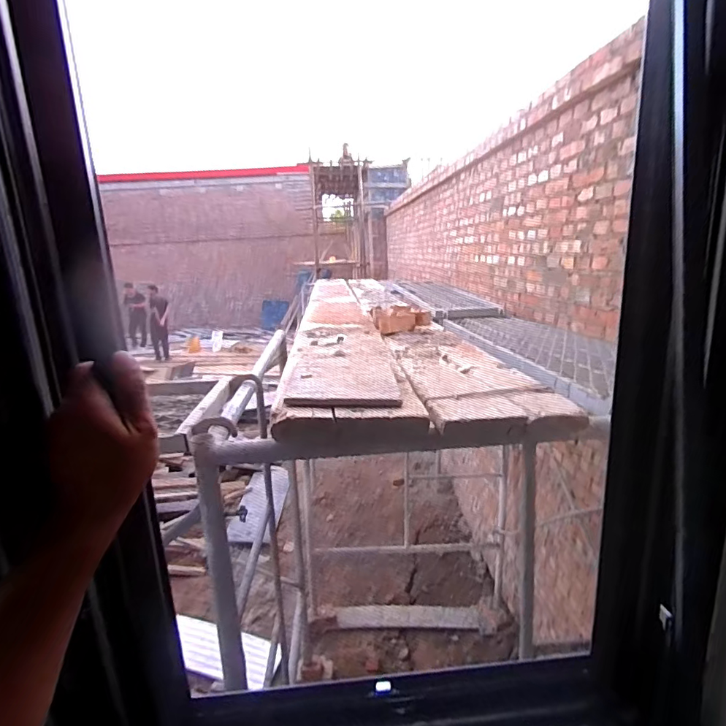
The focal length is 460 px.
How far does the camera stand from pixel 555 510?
2.25 meters

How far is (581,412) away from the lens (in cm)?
78.7

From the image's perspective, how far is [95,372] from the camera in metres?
0.39

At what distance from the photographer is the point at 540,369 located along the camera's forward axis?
1.19 m

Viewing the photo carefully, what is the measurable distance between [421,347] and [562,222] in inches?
43.90

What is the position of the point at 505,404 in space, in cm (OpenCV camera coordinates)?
(26.0, 7.5, 83.7)

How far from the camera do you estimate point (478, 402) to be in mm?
845

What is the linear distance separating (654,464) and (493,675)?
373 mm

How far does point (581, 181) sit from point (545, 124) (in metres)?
0.39

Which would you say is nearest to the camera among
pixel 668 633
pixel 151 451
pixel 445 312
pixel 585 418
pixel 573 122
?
pixel 151 451

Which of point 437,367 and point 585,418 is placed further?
point 437,367

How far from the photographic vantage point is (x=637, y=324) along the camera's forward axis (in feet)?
1.70

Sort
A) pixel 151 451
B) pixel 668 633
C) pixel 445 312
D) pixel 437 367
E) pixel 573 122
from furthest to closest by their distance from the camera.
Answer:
pixel 445 312 > pixel 573 122 > pixel 437 367 > pixel 668 633 > pixel 151 451

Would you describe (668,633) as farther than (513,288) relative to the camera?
No

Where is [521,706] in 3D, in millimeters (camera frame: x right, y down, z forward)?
(214, 462, 615)

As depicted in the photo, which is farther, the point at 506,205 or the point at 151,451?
the point at 506,205

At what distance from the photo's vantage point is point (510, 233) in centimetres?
252.2

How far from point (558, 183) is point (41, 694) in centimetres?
225.6

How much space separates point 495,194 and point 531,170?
1.563 ft

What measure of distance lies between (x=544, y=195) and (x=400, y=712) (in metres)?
2.15

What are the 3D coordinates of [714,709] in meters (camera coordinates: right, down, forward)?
(0.422, 0.416, 0.549)

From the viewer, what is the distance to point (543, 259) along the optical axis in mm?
2229

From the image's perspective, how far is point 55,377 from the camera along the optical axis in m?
0.43
